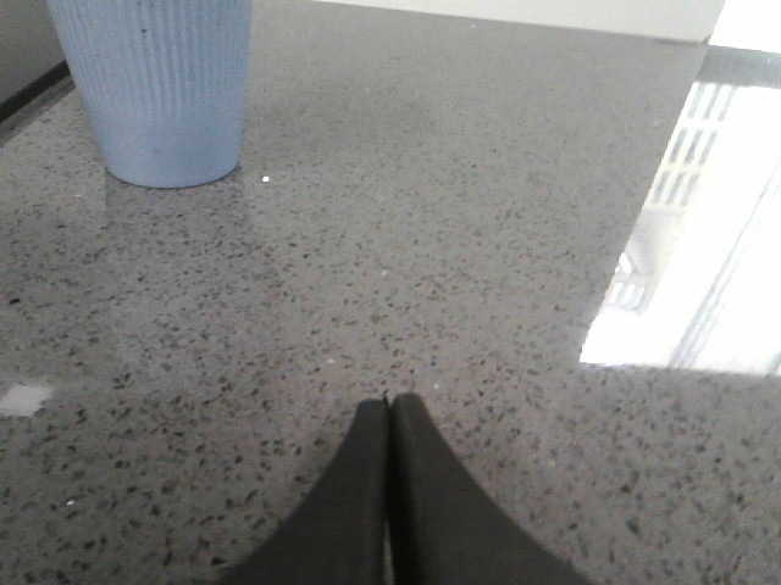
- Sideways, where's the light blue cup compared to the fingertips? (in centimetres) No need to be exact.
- left 8 cm
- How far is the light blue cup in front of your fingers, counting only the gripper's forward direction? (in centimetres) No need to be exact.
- 13 cm
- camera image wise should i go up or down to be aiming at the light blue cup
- up
